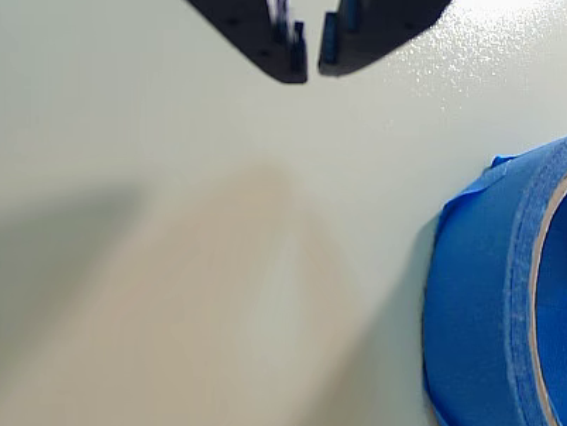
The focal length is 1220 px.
Query: Range to the spot at pixel (303, 391)?
1) 10.9 cm
2) 7.6 cm
3) 22.2 cm
4) 15.5 cm
Result: 4
Query: From where the camera stands, is the spot at pixel (356, 363) or the spot at pixel (14, 74) closer?
1) the spot at pixel (356, 363)
2) the spot at pixel (14, 74)
Result: 2
Query: What depth does the camera see the spot at pixel (215, 371) at?
1) 7.0 cm
2) 14.7 cm
3) 30.7 cm
4) 64.2 cm
Result: 2
Query: Could you check which is nearer to the camera, the spot at pixel (144, 122) or the spot at pixel (473, 145)?
1) the spot at pixel (473, 145)
2) the spot at pixel (144, 122)
Result: 2
